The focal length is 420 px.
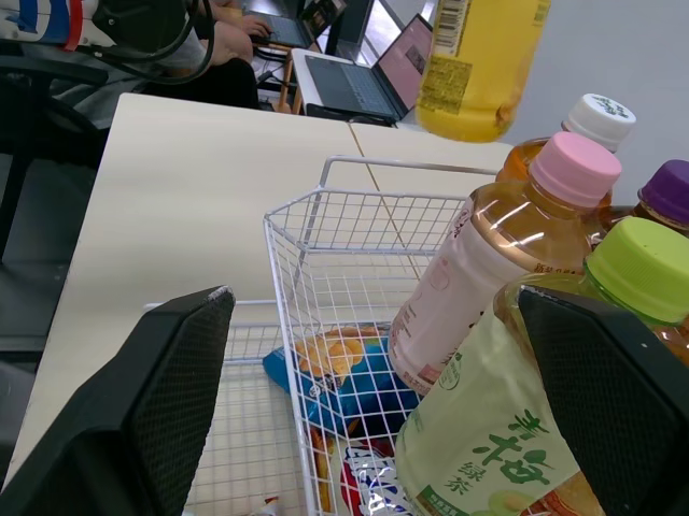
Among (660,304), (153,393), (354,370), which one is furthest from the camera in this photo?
(354,370)

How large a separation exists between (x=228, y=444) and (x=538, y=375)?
27.6 cm

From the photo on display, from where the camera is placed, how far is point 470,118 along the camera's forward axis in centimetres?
23.4

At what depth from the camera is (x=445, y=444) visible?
16.4 centimetres

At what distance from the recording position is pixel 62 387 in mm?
326

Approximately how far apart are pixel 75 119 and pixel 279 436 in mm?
954

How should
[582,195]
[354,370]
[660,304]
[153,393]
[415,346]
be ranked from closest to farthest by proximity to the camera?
[153,393] < [660,304] < [582,195] < [415,346] < [354,370]

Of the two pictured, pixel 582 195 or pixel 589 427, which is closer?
pixel 589 427

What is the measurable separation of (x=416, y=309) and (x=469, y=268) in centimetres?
5.1

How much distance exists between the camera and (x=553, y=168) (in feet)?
0.545

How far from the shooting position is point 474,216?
182 millimetres

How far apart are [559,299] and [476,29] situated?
0.574 ft

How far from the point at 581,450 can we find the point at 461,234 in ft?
0.395

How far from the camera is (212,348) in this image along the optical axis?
0.282ft

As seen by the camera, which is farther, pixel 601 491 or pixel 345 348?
pixel 345 348

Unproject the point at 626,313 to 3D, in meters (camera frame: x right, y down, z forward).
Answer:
(0.051, 0.010, 0.076)

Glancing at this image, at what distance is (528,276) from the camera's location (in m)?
0.151

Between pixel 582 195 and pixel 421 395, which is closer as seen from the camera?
pixel 582 195

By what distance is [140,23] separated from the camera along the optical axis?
0.279 metres

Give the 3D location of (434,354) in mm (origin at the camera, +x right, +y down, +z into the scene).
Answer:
(46, 49, 220)

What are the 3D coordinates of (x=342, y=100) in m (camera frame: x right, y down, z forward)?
(-0.009, -0.420, 1.099)

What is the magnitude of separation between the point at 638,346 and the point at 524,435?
77mm

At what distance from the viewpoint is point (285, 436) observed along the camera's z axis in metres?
0.342
